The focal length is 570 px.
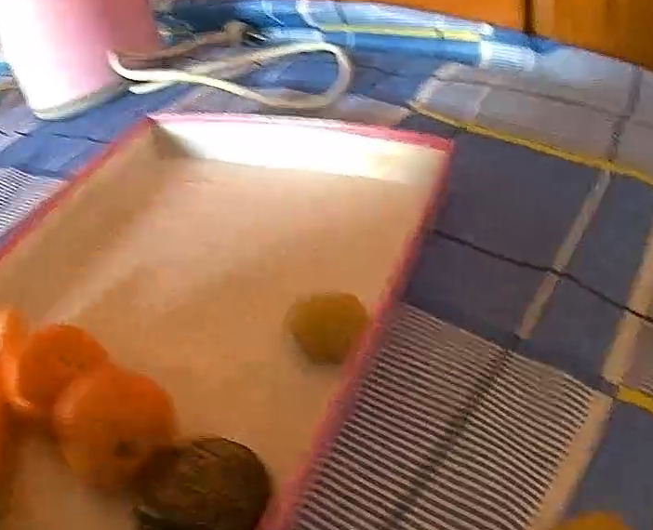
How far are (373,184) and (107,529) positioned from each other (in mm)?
208

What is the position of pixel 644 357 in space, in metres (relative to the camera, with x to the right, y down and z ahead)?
(0.127, 0.030, 0.202)

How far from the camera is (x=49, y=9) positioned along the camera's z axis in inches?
16.71

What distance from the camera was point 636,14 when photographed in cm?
36.9

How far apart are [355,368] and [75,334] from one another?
102 mm

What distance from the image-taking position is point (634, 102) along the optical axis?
1.107 ft

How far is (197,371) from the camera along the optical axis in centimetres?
21.2

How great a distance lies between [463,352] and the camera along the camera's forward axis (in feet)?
0.69

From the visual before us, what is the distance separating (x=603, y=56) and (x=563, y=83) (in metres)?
0.06

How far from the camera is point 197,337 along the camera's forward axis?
22.7 cm

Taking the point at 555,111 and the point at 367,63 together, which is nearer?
the point at 555,111

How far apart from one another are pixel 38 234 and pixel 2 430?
0.12 meters

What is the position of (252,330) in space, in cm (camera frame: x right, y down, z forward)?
(-2.9, 2.6, 22.6)

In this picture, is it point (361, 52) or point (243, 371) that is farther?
point (361, 52)

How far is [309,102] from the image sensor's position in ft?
1.26

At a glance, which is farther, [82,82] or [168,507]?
[82,82]

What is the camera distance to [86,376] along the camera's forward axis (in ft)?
0.56

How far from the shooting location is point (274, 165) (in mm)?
324

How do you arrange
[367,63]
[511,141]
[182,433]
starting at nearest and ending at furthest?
[182,433], [511,141], [367,63]

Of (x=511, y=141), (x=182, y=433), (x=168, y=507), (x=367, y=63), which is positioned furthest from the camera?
(x=367, y=63)

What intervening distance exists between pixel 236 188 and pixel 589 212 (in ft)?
0.61

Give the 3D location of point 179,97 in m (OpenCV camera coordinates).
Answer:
(-0.116, -0.142, 0.447)
